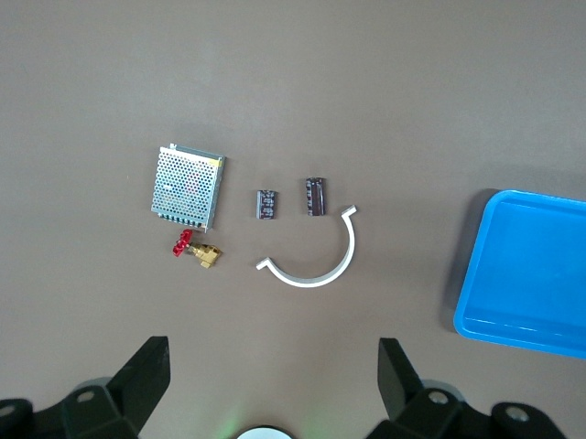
Give me the range from the camera to point [336, 374]. Give it in cm.
Answer:
67.6 centimeters
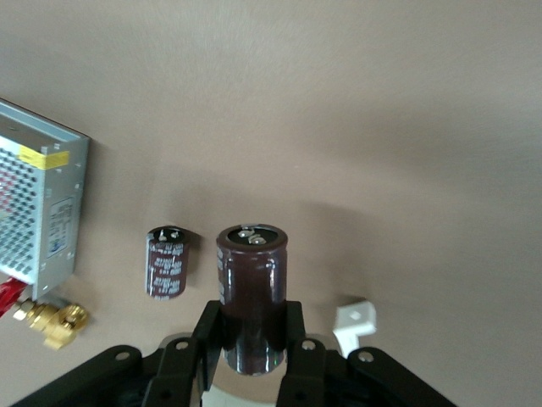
Give me the range from the camera to point [463, 128]. Give it in cm.
Answer:
18.5 centimeters
